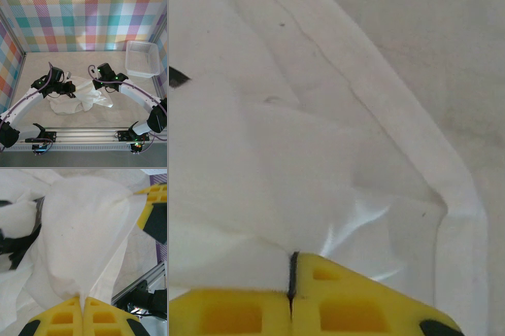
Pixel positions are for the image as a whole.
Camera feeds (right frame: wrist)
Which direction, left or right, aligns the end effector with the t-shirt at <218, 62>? left
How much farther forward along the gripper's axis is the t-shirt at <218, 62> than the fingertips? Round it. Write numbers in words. twenty centimetres
